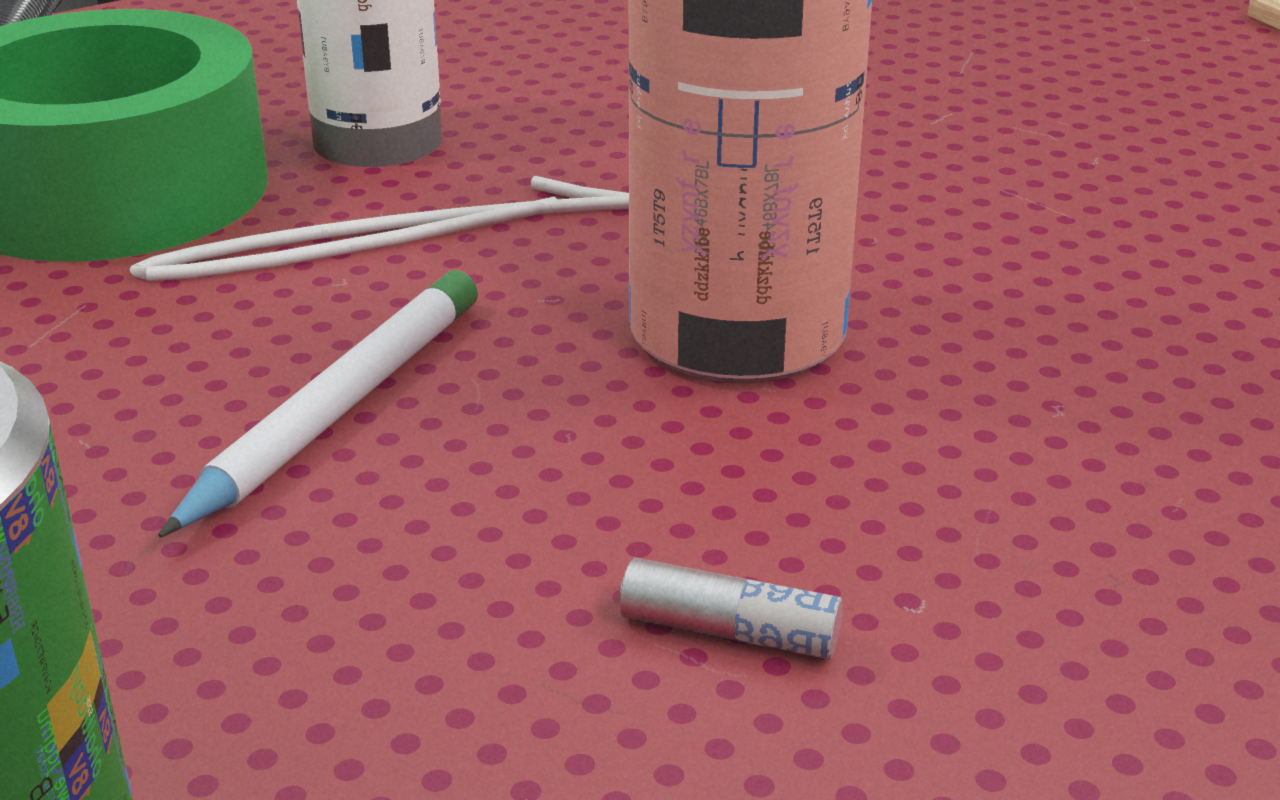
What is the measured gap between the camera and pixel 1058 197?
1.955ft

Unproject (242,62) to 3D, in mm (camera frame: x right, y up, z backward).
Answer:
(-136, 116, -575)

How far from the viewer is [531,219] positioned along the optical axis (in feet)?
1.904

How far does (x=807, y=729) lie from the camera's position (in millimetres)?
365

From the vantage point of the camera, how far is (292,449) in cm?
44.7

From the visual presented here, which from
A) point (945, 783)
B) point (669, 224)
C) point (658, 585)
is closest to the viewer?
point (945, 783)

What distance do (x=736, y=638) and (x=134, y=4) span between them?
51.9 cm

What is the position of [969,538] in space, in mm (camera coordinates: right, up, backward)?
(83, -35, -424)

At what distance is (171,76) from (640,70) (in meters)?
0.235

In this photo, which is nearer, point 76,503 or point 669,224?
point 76,503

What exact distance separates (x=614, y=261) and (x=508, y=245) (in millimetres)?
38

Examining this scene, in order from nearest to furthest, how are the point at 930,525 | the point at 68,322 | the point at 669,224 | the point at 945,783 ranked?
the point at 945,783 → the point at 930,525 → the point at 669,224 → the point at 68,322

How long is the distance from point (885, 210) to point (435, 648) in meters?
0.269

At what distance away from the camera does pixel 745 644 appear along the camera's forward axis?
0.389 m

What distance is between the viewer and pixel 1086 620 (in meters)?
0.397

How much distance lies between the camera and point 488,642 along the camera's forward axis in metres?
0.390

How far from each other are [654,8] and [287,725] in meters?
0.204

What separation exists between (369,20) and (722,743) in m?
0.327

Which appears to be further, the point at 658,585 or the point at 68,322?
the point at 68,322

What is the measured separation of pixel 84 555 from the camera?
0.418 metres

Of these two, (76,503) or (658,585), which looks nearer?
(658,585)

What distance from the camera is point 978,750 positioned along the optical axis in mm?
360

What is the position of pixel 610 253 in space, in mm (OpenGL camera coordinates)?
(-10, 49, -558)
